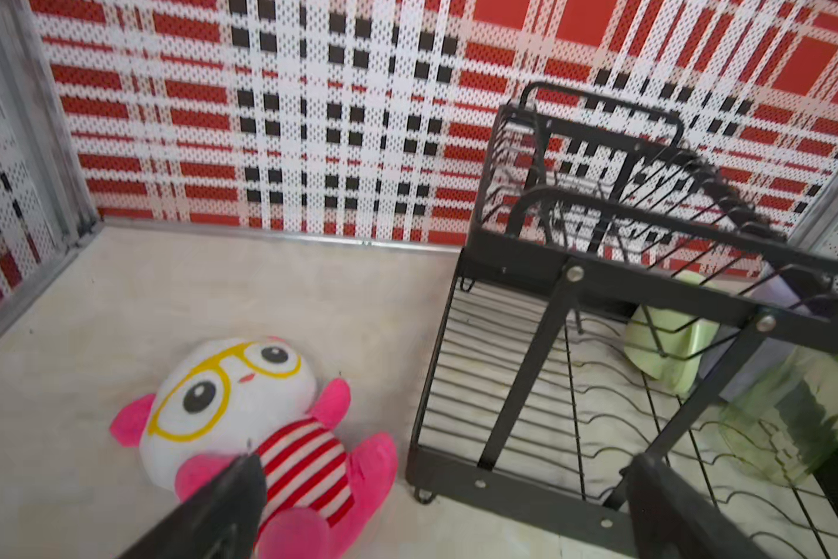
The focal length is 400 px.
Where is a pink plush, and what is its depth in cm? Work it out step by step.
Position in the image: (230, 406)
Opposite edges: (179, 366), (359, 533)
Apparent size = √((359 − 179)² + (533 − 366)²) = 246 px
Real size ≈ 17.5 cm
Depth = focal length × real size / apparent size = 400 × 17.5 / 246 = 28.5 cm
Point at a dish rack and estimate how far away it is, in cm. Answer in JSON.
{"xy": [559, 410], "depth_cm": 41.7}
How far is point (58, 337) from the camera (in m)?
0.384
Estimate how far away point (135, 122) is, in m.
0.497
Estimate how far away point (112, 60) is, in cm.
45.7
